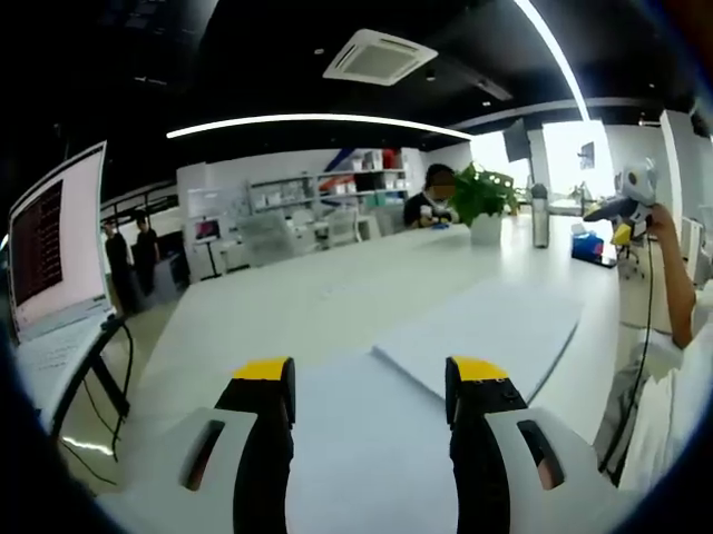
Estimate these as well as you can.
camera to pixel (351, 214) distance pls
(1) 6.55 metres
(2) 3.13 metres
(3) 4.52 metres
Answer: 2
Distance of pixel (339, 276) from the lens?
(1) 0.28 metres
(2) 0.74 metres
(3) 0.46 metres
Answer: 2
camera to pixel (433, 422) distance pls
(1) 0.74 metres
(2) 0.19 metres
(3) 0.37 metres
Answer: 2
